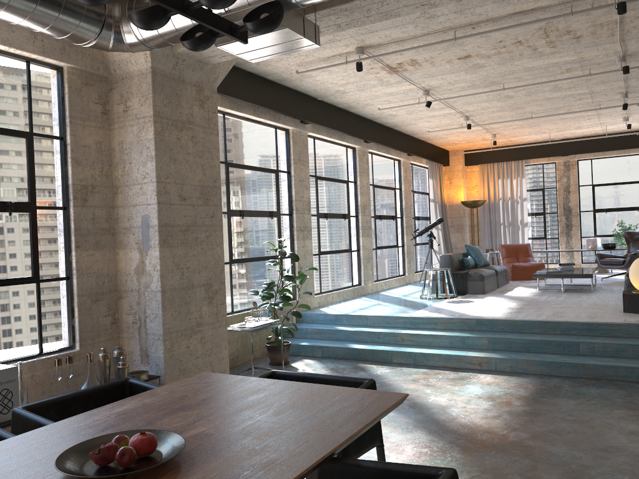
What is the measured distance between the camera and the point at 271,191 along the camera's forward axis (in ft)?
25.5

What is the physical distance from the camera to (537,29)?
234 inches

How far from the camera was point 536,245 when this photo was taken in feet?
45.8

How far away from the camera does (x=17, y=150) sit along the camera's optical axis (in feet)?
15.0

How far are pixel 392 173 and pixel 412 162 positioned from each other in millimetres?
1125

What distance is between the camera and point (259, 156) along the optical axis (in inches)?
297

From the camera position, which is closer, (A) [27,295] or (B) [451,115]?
(A) [27,295]

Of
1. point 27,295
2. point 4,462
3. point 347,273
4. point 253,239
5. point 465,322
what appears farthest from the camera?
point 347,273

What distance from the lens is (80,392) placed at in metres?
3.06

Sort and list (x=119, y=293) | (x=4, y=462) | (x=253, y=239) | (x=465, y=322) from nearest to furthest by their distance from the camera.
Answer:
(x=4, y=462) < (x=119, y=293) < (x=465, y=322) < (x=253, y=239)

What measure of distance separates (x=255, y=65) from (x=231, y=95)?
0.49 metres

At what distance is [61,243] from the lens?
193 inches

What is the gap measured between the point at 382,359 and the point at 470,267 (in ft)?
13.5

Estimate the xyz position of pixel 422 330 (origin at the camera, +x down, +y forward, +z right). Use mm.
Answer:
(1148, 6949, 1289)

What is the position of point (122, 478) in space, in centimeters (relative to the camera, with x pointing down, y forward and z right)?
(79, 183, -65)

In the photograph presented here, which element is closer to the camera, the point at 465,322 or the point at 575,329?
the point at 575,329

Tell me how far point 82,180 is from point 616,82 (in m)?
7.58

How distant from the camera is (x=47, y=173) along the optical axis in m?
4.80

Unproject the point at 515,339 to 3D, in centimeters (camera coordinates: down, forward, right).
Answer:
(112, 620, 220)

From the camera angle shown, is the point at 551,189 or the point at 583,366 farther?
the point at 551,189

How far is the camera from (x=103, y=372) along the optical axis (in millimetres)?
4629

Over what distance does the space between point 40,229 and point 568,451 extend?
14.6 ft

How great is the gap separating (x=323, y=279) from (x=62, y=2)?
5782mm
